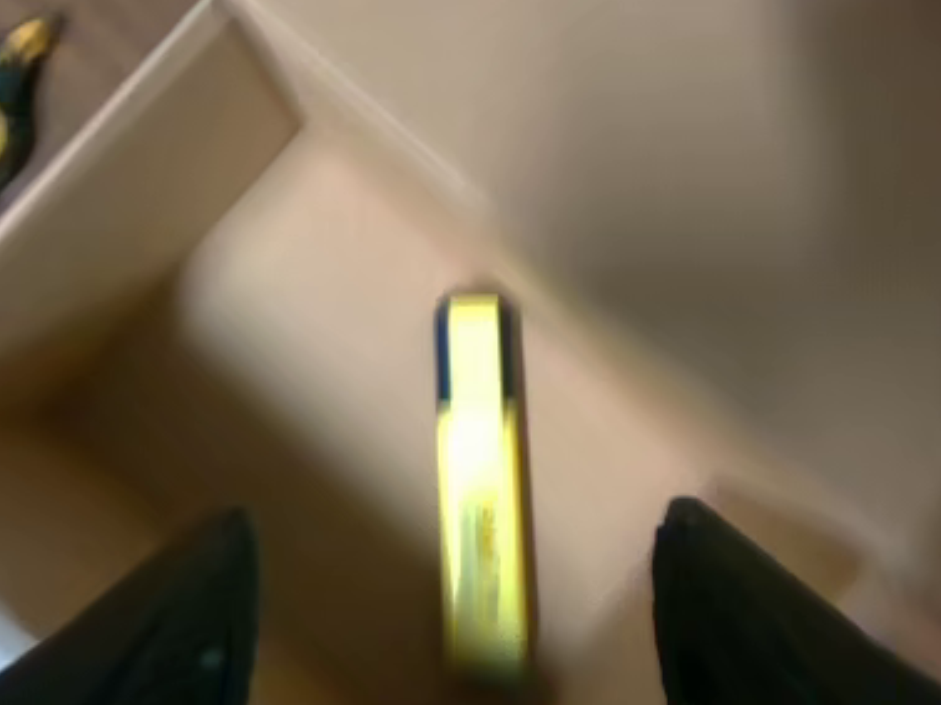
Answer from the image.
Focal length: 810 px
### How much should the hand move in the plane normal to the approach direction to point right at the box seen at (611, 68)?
Right: 1.4 in; up: 1.5 in.

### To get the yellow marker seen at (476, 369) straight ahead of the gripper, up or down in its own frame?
Down.

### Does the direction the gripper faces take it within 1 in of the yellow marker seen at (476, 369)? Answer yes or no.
No.

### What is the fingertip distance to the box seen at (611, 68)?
Approximately 4.7 in.

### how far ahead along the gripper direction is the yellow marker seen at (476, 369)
Approximately 5.7 in.

